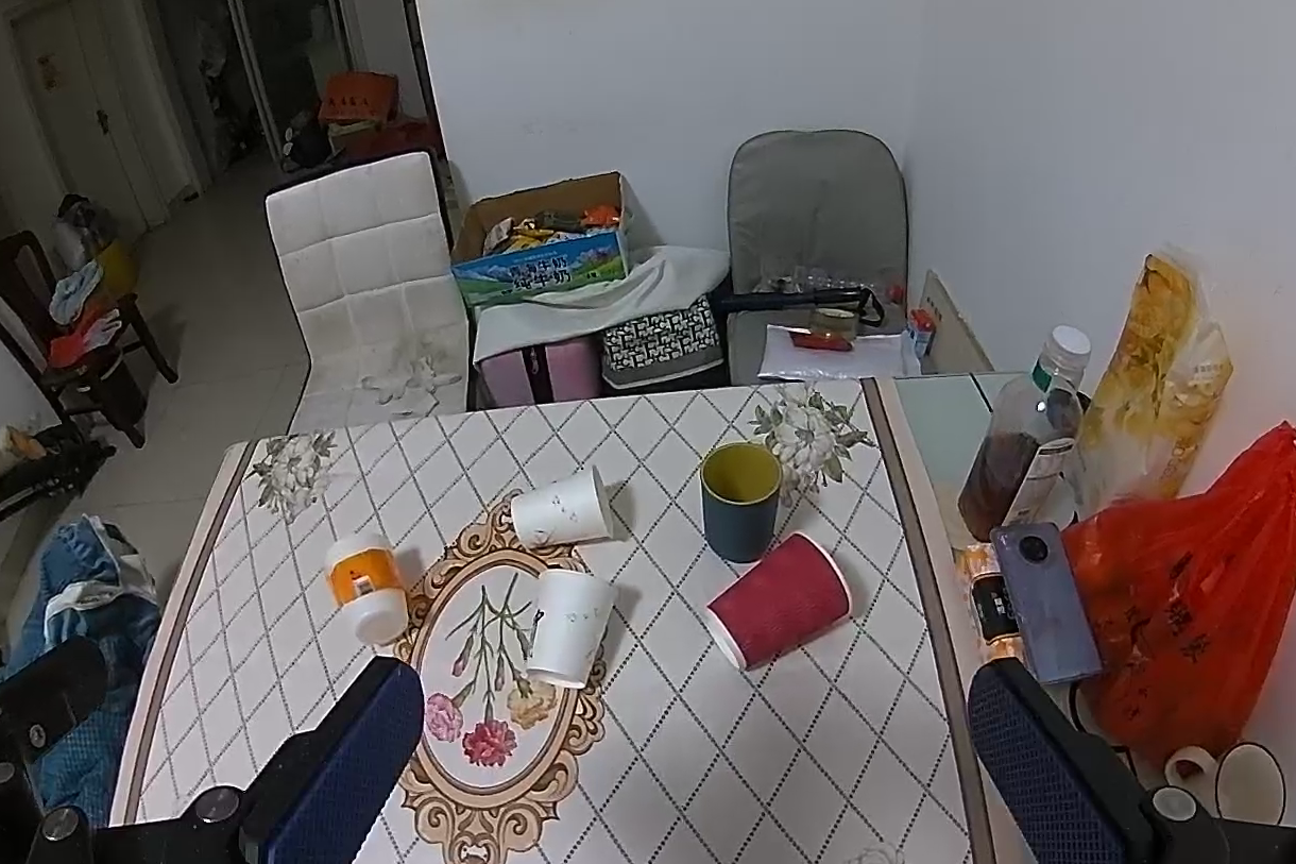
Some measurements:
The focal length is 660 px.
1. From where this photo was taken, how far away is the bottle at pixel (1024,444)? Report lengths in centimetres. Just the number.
57.1
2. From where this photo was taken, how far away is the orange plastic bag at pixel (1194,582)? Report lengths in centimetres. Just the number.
43.8
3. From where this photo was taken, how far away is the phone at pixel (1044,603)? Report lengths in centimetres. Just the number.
54.2
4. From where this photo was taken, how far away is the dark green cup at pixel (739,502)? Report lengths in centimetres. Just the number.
58.5
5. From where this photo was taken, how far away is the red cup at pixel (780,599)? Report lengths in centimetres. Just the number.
55.8
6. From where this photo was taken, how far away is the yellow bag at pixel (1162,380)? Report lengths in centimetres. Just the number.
53.3
